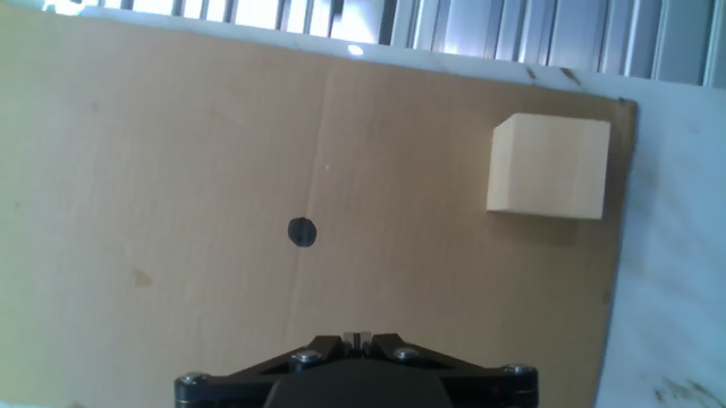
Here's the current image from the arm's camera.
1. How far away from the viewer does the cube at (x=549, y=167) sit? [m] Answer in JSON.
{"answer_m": 0.315}
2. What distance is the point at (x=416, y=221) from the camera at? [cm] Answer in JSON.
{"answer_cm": 37.6}
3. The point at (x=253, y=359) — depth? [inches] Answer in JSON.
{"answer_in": 14.8}
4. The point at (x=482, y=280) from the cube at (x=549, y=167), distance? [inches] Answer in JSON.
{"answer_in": 4.0}
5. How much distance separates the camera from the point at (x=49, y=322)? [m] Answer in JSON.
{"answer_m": 0.380}
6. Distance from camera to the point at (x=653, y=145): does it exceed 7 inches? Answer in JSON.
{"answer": true}
